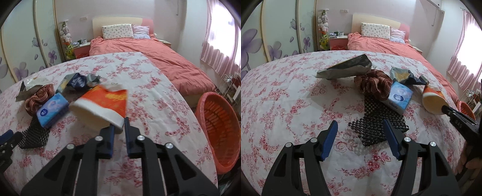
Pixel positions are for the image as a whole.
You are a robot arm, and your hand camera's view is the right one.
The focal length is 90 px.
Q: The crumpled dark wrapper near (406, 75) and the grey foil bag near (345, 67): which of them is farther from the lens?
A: crumpled dark wrapper
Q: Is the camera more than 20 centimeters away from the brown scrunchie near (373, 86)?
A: no
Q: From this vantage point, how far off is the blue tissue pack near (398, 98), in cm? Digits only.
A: 17.1
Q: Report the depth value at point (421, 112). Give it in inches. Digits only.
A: 7.1
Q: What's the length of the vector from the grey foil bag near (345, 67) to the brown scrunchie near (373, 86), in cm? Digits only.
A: 6.1
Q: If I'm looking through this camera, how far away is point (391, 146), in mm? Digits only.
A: 80
